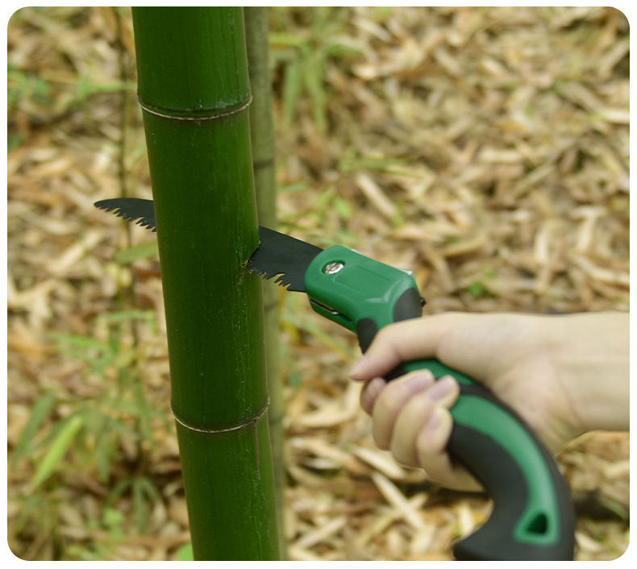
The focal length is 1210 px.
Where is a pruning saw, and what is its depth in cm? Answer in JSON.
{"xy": [472, 413], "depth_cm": 84.1}
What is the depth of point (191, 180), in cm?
88.1
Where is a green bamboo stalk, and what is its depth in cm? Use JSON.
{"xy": [210, 269], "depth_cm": 91.1}
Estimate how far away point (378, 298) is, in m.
0.911
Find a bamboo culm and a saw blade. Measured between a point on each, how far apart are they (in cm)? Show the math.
Bamboo culm: pixel (268, 220), depth ≈ 110.0 cm
Saw blade: pixel (262, 259), depth ≈ 92.9 cm
Offset across the image ≈ 3.9 cm
Depth offset = 110.0 - 92.9 = 17.1 cm
Total distance = sqrt(offset across the image^2 + depth offset^2) = sqrt(3.9^2 + 17.1^2) = 17.5 cm
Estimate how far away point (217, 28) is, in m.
0.844
